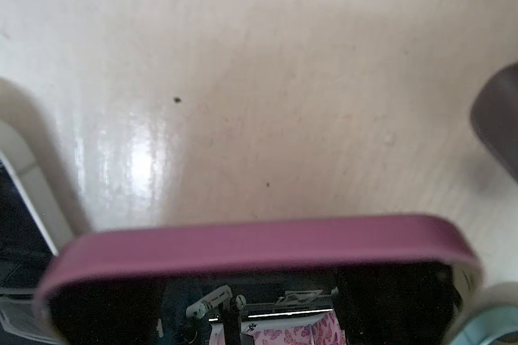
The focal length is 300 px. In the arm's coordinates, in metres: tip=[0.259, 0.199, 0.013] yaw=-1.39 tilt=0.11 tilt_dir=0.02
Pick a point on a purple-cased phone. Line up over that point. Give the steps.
Purple-cased phone: at (257, 242)
Spot straight below the gripper: (266, 315)
Offset right in the picture ≈ -0.002 m
Offset up in the picture ≈ 0.052 m
Picture right, in the arm's axes = (cos(yaw), sin(yaw)) = (cos(-1.39), sin(-1.39)) = (0.180, -0.984)
Picture up, in the arm's axes = (-sin(yaw), cos(yaw)) = (0.984, 0.180)
Move = offset right × picture right + offset up × picture up = -0.002 × (0.180, -0.984) + 0.052 × (0.984, 0.180) = (0.051, 0.011) m
Target = tip + move = (0.259, 0.199) + (0.051, 0.011) = (0.310, 0.210) m
Distance to move = √(0.051² + 0.011²) = 0.052 m
Lined up before moving (within 0.02 m)? 0.052 ≥ 0.02, so no
